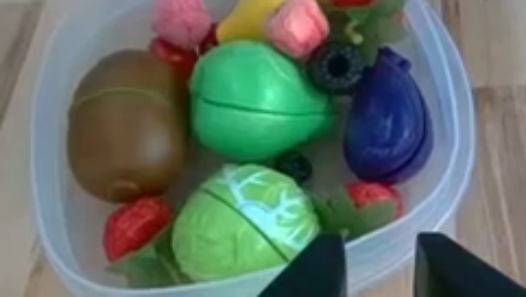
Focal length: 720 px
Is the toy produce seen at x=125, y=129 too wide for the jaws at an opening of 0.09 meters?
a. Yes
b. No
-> b.
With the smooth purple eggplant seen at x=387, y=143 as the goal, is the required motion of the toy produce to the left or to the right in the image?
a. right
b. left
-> a.
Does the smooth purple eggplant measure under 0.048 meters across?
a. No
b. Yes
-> b.
